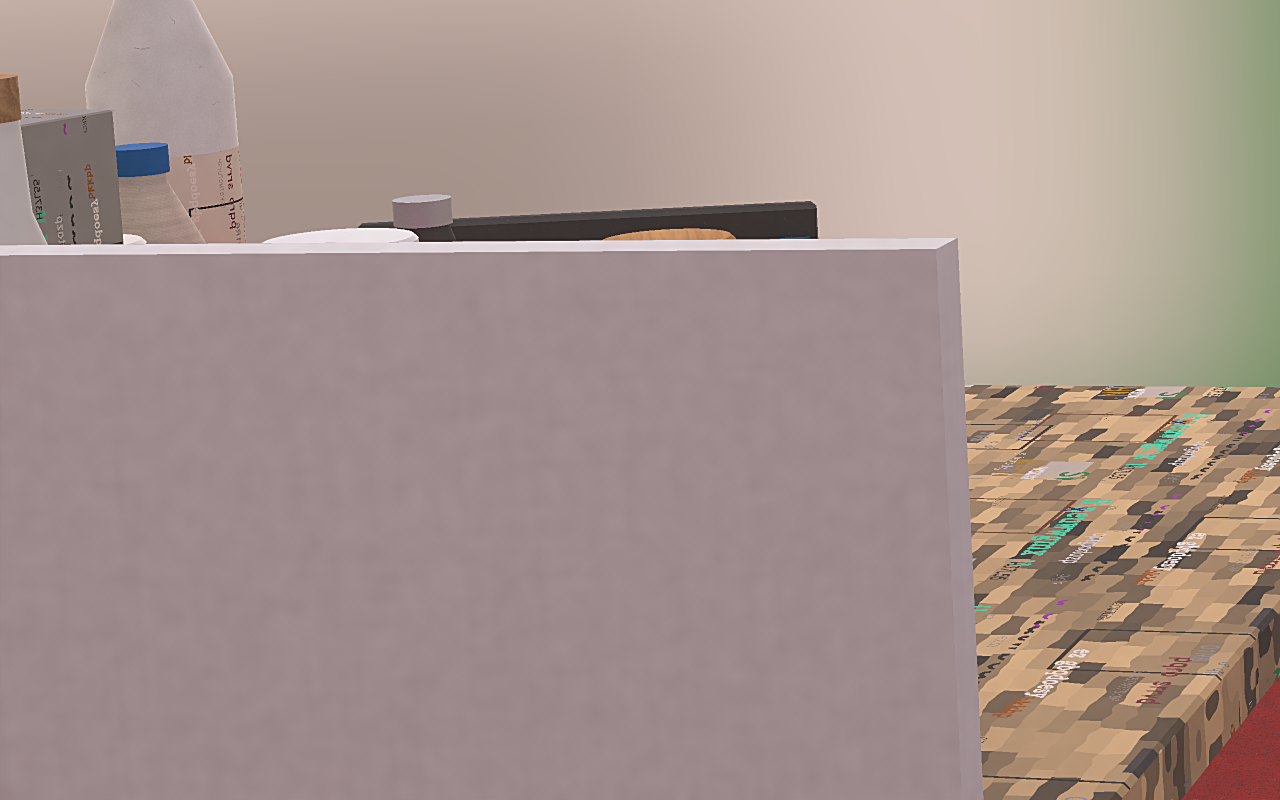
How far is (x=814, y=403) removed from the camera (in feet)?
3.25

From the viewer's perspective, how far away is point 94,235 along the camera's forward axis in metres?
1.59

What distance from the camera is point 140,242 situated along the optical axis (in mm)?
1661

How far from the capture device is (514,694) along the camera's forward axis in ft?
3.41

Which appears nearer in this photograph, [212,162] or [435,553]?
[435,553]

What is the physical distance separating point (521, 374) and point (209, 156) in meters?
0.90

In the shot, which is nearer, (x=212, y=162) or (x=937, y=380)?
(x=937, y=380)

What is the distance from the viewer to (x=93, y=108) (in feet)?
6.21

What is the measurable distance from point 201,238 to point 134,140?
10.2 centimetres

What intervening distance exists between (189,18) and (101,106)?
2.50 inches

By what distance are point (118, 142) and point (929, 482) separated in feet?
3.20

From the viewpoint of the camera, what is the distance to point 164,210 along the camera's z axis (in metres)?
1.79

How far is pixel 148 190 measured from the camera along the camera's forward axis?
178.7cm

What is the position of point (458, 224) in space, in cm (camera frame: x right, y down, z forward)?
(-16.5, -15.9, 336.4)

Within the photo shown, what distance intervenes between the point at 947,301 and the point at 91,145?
0.69m

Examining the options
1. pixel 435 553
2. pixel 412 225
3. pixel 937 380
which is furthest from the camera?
pixel 412 225

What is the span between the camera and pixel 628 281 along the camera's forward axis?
3.293ft

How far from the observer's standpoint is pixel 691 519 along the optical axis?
1.01 metres

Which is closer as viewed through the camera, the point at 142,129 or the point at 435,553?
the point at 435,553

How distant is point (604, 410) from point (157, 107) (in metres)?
0.91

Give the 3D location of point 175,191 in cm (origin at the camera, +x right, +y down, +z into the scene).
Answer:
(-23.6, -10.6, 188.3)

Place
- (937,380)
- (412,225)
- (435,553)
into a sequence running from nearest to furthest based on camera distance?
(937,380) < (435,553) < (412,225)

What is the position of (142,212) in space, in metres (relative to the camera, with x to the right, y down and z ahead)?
(-0.239, -0.090, 1.783)
